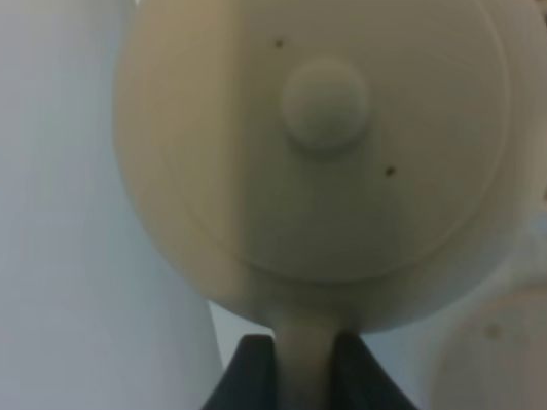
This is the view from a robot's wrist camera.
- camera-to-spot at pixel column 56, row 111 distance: 0.30 m
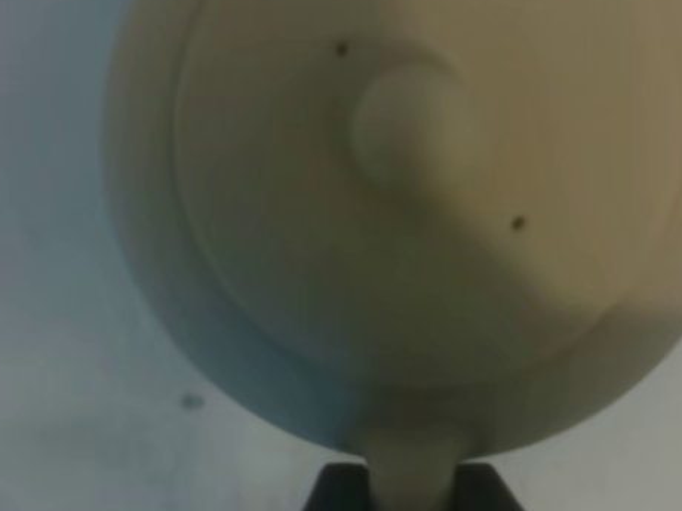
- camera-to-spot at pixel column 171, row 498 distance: 0.20 m
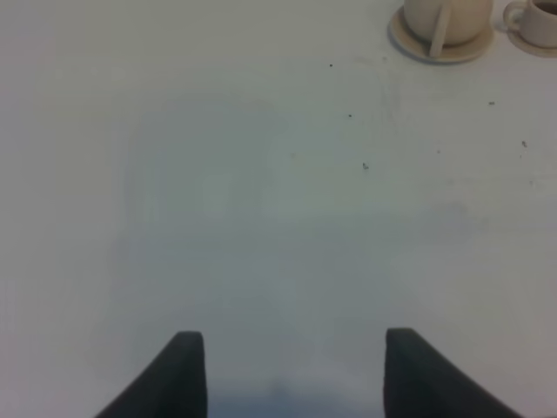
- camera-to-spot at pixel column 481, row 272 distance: 0.40 m
